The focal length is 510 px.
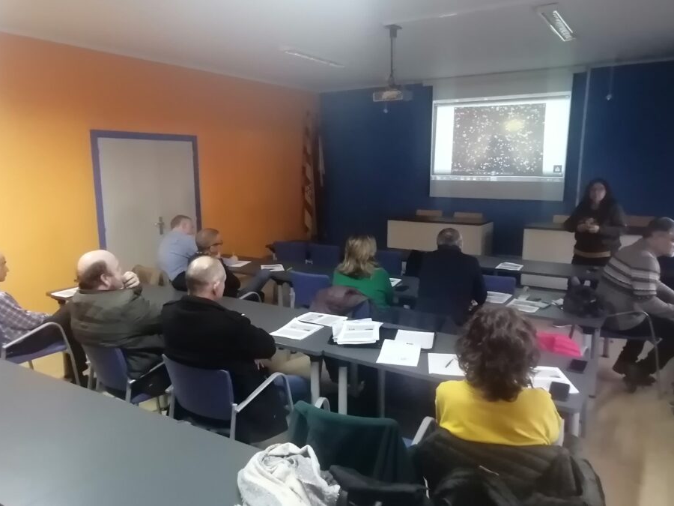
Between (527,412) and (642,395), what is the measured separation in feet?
9.54

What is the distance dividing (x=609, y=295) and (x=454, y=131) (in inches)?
157

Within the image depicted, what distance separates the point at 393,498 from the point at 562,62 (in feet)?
20.6

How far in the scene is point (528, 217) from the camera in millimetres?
7096

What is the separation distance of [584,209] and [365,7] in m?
3.22

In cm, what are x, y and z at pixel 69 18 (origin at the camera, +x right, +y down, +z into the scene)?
(-212, -185, 397)

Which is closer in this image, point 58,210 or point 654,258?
point 654,258

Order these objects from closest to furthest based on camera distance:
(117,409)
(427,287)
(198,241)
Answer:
(117,409)
(427,287)
(198,241)

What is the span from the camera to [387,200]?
26.7 feet

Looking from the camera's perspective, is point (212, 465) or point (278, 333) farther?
point (278, 333)

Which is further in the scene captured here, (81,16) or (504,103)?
(504,103)

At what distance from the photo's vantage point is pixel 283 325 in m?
3.17

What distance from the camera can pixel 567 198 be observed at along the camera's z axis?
6778mm

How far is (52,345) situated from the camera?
11.7 ft

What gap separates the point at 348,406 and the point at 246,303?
3.41ft

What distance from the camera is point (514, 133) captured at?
6.87m

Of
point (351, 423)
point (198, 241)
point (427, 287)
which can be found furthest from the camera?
point (198, 241)

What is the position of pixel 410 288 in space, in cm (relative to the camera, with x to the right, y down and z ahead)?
(61, 30, 423)

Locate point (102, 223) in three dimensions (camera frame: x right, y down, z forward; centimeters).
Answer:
(-238, -30, 510)

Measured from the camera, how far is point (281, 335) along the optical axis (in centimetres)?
298

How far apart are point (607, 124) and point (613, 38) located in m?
1.68

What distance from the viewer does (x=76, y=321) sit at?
2857 millimetres

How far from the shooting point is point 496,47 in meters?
5.28
